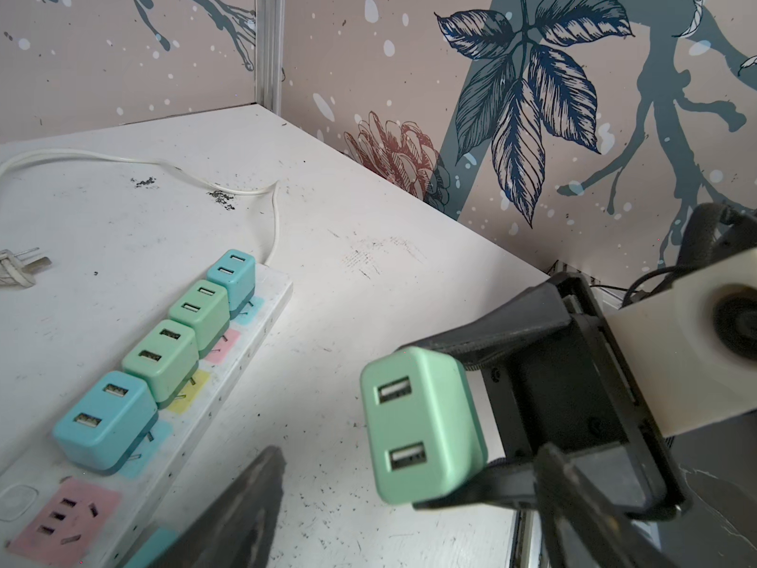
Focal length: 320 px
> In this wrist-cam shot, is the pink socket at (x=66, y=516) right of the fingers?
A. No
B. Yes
A. No
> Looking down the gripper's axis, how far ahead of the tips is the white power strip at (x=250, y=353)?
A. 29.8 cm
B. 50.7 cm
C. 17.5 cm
C. 17.5 cm
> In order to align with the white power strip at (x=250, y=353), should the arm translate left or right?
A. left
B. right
A. left
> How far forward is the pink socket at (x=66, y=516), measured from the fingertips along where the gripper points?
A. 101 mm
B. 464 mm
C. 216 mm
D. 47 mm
D. 47 mm
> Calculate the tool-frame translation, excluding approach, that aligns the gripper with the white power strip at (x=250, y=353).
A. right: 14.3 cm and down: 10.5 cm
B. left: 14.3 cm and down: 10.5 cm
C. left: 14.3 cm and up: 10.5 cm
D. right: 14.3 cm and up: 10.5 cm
B. left: 14.3 cm and down: 10.5 cm
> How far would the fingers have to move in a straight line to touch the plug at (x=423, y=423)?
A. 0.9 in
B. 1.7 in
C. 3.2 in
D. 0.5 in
D. 0.5 in
